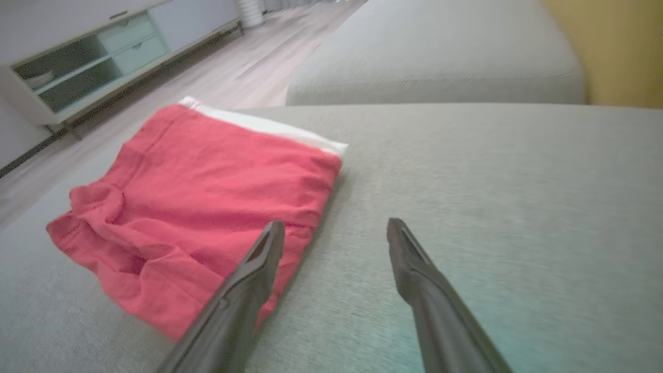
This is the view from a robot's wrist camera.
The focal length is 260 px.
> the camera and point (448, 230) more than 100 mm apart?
yes
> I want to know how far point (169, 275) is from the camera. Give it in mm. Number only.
130
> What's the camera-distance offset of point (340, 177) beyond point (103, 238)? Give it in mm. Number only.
74
